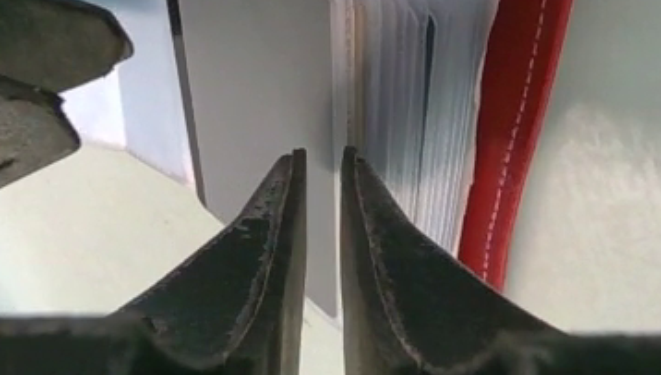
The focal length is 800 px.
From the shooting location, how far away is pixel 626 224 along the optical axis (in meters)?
0.15

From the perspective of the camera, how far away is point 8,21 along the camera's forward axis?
6.90 inches

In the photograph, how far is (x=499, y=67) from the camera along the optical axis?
140mm

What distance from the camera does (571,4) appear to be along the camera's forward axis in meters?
0.13

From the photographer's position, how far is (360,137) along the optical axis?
0.14 m

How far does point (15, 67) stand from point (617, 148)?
0.13 meters

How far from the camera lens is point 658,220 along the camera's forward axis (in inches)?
5.60

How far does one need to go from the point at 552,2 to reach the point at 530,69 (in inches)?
0.53

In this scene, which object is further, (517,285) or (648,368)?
(517,285)

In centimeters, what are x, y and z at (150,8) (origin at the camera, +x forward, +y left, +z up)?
(17.8, 4.1, 4.1)

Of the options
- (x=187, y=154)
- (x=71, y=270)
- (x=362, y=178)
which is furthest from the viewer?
(x=71, y=270)

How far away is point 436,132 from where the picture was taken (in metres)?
0.14

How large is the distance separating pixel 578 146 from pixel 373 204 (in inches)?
1.93

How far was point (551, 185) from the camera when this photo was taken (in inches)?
6.04

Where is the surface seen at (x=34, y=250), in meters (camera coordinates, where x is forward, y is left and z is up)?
(0.385, 0.141, -0.029)

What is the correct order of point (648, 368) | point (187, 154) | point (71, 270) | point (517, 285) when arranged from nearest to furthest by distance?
point (648, 368) → point (517, 285) → point (187, 154) → point (71, 270)

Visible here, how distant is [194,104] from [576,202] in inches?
3.45

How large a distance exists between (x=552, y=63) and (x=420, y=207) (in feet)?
0.12

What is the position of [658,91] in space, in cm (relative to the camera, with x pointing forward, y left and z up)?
(12.7, -5.3, 1.6)

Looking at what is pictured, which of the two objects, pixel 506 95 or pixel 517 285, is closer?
pixel 506 95

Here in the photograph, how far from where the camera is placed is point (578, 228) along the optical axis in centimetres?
15.5

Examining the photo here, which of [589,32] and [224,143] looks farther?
[224,143]

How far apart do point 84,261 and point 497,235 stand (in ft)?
0.75
